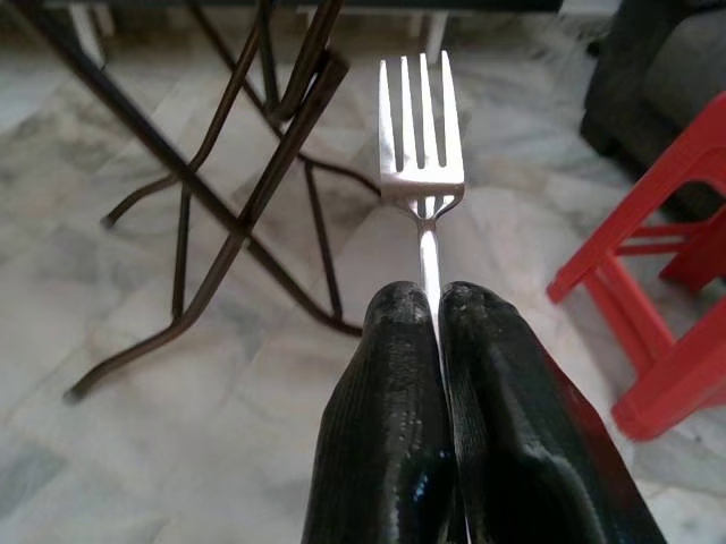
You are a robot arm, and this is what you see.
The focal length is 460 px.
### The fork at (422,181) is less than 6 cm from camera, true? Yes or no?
No

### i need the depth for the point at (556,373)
7 cm

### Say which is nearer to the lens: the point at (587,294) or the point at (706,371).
The point at (706,371)

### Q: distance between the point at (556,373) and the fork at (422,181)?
7 cm

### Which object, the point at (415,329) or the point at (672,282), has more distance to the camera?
The point at (672,282)

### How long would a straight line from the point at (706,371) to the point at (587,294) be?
37 cm

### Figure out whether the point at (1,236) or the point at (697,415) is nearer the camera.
The point at (697,415)

